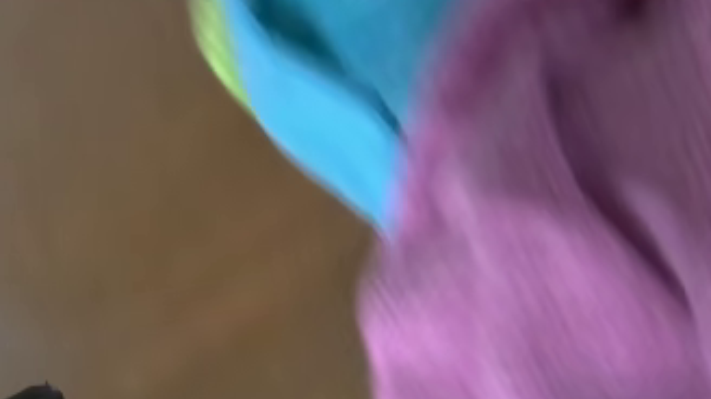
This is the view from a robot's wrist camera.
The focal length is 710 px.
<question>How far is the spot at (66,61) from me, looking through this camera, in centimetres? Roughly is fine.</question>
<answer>37 centimetres</answer>
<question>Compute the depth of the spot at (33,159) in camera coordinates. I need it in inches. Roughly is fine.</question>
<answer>15 inches</answer>
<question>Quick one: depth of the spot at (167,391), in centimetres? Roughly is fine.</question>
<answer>31 centimetres</answer>
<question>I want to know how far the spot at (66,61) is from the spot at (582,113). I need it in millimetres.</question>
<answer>287 millimetres</answer>
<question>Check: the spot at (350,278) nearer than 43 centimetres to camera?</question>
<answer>yep</answer>
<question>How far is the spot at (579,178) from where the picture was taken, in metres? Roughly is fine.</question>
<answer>0.17 metres</answer>
